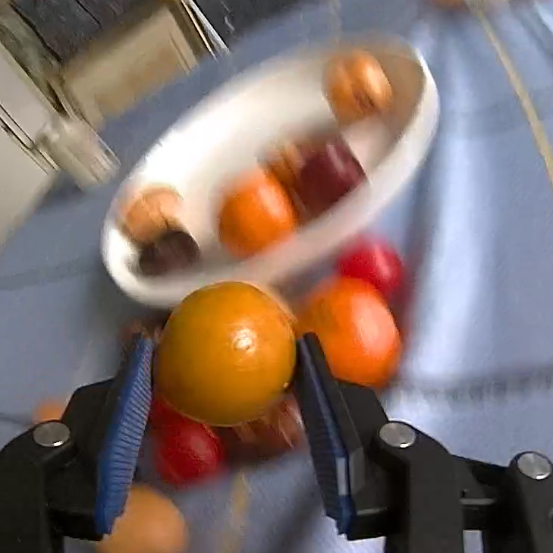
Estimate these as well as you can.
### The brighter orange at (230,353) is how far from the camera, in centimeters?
10.7 cm

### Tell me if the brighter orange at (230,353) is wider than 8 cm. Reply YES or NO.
NO

